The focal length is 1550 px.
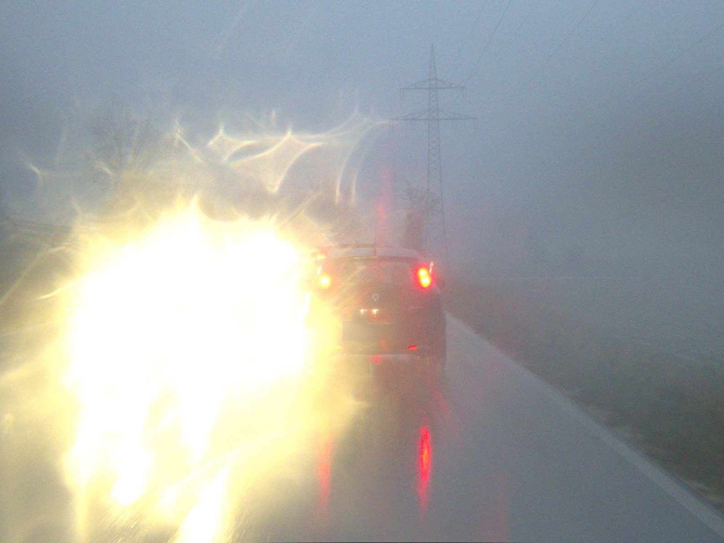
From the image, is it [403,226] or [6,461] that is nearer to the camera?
[6,461]

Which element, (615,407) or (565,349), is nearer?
(615,407)

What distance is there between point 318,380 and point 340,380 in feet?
0.76

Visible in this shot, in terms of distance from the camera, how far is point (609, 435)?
1275cm

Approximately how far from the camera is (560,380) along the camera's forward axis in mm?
17510

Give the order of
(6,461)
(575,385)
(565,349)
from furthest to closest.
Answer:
(565,349), (575,385), (6,461)

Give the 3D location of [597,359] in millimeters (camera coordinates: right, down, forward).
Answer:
(2757, 1022, 18067)

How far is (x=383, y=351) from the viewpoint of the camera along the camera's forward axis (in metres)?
17.1

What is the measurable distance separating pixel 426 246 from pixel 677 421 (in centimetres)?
476

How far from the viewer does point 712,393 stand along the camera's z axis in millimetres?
14681

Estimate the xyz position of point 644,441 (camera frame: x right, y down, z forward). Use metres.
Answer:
(2.22, 1.33, 12.16)

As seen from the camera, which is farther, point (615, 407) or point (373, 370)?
point (373, 370)

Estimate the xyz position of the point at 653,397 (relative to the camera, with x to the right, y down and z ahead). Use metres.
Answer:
(2.84, 1.22, 15.03)

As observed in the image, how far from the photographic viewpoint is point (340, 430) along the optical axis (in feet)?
56.0

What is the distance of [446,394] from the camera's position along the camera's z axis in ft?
55.9

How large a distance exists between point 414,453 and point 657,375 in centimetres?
282

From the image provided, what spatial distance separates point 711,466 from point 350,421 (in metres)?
7.18

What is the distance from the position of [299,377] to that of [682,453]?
6521 mm

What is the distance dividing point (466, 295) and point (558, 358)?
6.01ft

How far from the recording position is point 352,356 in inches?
674

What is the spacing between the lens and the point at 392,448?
17.1 m

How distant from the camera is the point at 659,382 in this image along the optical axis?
1579 centimetres

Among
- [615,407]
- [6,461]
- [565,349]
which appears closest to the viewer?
[6,461]
